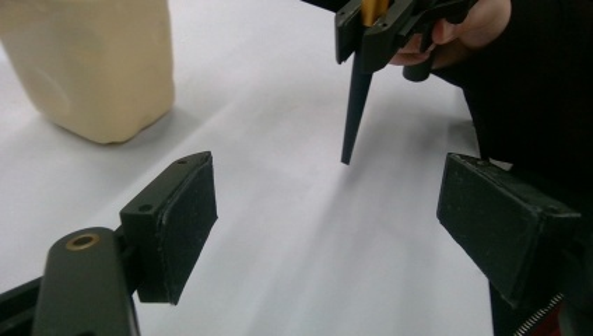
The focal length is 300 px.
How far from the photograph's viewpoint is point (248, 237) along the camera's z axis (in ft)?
0.681

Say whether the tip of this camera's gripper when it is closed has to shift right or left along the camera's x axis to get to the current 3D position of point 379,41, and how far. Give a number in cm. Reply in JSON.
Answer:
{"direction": "right", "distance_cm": 3.1}

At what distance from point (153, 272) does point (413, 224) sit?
21.8 cm

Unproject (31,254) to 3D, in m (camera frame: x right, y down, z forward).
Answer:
(-0.150, 0.049, 0.171)

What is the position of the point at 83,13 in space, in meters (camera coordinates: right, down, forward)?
(-0.114, -0.083, 0.161)

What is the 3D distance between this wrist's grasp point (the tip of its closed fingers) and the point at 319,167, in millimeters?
157

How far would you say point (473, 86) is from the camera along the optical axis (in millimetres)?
297

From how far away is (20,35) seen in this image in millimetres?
178

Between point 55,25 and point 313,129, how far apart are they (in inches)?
8.16

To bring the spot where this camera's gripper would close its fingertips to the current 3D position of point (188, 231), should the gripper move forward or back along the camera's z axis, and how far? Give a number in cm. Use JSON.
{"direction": "back", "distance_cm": 3.0}

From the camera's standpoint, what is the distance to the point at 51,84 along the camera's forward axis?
198 millimetres

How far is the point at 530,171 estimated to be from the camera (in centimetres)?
31.0

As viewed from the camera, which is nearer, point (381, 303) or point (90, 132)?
point (381, 303)

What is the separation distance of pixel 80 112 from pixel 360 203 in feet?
0.708

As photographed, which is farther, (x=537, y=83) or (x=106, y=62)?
(x=537, y=83)

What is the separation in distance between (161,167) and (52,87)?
8.5cm

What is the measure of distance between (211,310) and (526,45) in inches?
12.66

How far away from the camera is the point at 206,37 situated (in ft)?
1.255

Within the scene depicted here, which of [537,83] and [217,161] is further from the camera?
[537,83]

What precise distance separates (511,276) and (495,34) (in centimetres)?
25.5

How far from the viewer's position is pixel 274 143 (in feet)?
0.910

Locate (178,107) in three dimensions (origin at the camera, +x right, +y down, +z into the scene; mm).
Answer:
(-111, -57, 283)

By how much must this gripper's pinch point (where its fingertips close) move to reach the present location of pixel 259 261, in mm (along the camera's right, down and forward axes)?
(-34, 58, 86)

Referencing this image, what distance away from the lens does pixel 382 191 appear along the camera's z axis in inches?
10.41

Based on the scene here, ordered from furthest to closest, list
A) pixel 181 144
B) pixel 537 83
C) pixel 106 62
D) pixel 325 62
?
1. pixel 325 62
2. pixel 537 83
3. pixel 181 144
4. pixel 106 62

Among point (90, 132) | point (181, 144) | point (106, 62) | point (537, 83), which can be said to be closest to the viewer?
point (106, 62)

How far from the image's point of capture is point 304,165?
0.266m
